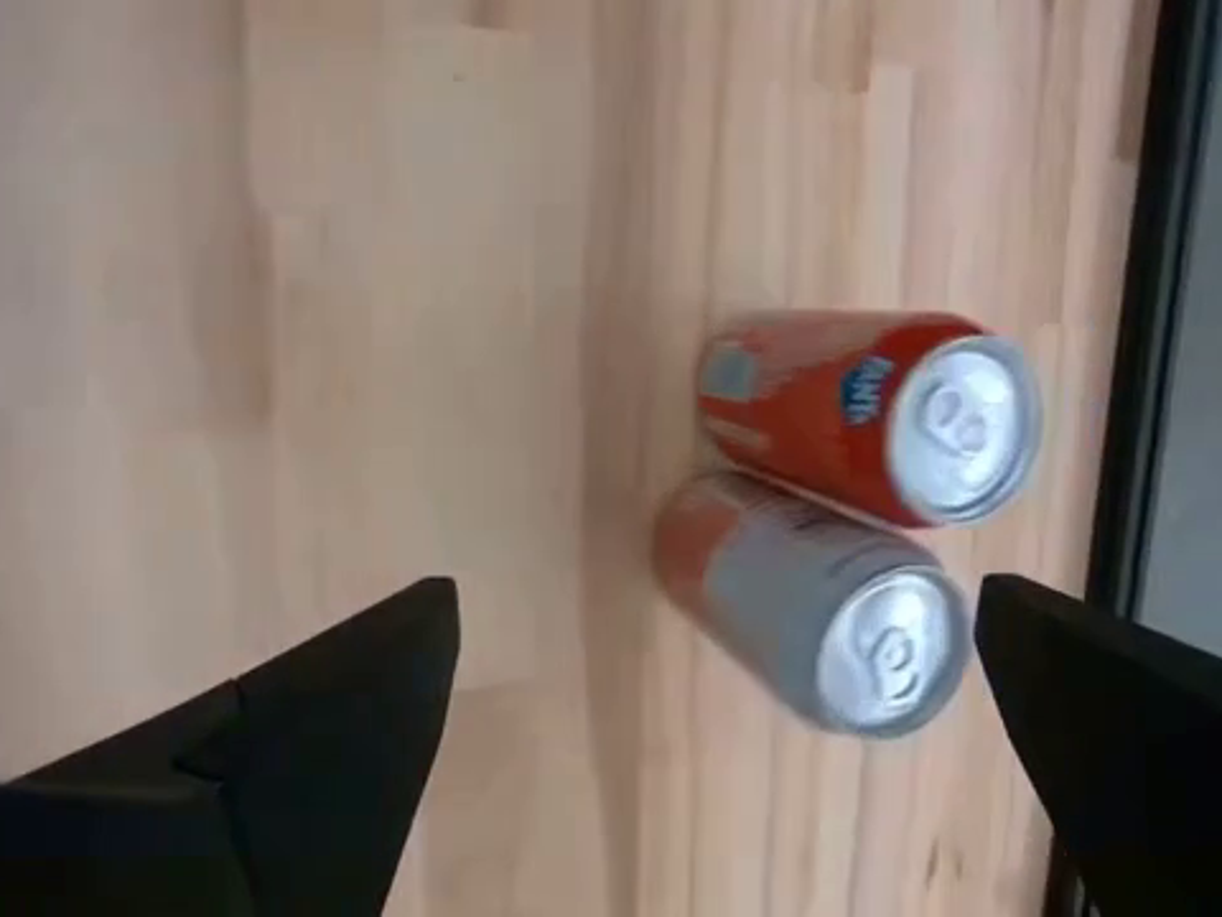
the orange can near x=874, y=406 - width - 5.9 cm
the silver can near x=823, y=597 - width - 5.9 cm
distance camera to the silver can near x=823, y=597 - 23.6 cm
